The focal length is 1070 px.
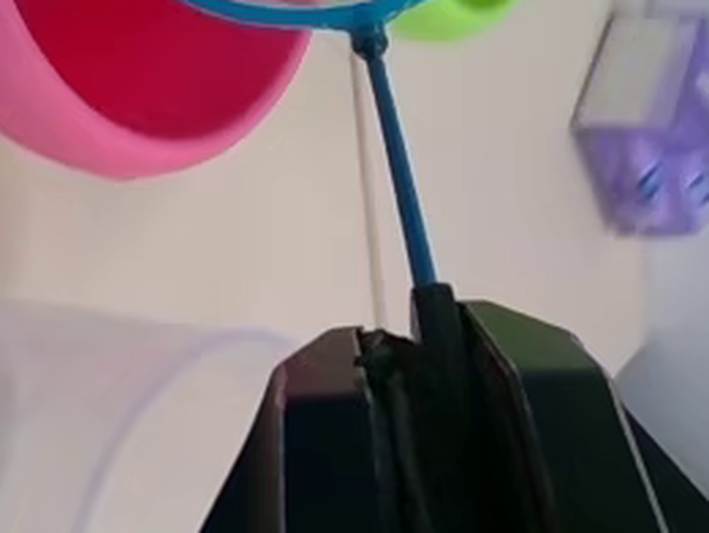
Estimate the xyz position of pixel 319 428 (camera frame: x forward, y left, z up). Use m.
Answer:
(0.069, 0.002, -0.011)

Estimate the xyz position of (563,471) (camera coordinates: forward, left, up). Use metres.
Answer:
(0.065, -0.013, -0.013)

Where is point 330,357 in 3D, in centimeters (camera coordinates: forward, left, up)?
(8.0, 0.2, -0.7)

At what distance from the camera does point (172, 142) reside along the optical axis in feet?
0.709

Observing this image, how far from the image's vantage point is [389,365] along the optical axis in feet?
0.265

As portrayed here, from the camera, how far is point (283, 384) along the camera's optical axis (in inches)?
2.96

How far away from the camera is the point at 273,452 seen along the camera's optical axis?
6.8 centimetres

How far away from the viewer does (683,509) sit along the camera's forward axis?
65 millimetres

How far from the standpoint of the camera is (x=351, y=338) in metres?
0.084

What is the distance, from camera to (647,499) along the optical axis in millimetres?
65

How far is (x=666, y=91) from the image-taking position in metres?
0.655

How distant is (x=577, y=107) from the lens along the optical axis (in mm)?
669
